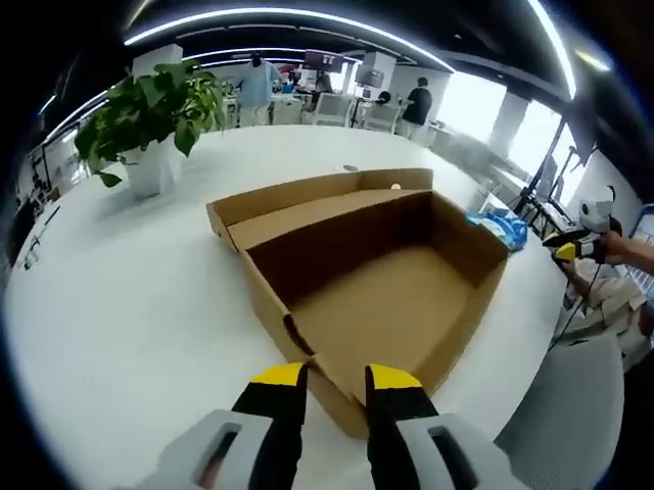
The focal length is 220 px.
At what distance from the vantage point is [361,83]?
247.2 centimetres

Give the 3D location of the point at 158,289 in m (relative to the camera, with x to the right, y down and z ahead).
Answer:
(-0.221, 0.030, 0.199)

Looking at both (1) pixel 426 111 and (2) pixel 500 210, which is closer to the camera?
(2) pixel 500 210

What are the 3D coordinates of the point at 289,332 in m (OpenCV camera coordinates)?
(-0.028, 0.040, 0.122)

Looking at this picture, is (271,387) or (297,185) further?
(297,185)

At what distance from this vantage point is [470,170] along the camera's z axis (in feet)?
7.67

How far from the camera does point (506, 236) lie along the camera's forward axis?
359 mm

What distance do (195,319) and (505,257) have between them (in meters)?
0.39

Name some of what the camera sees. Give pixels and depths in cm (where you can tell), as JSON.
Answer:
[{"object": "box", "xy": [374, 281], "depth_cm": 25.3}, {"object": "white pot", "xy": [151, 172]}]

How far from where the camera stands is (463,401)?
0.17 metres

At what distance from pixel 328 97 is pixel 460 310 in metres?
2.59

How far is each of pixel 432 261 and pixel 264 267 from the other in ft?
0.76

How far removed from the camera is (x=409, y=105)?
240.1 centimetres

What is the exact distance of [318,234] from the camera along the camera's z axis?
7.96 inches

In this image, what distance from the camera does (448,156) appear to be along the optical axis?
11.299 feet

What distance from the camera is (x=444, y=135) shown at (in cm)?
330.1

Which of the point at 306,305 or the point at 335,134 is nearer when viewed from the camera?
the point at 306,305

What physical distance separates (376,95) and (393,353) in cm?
392.1
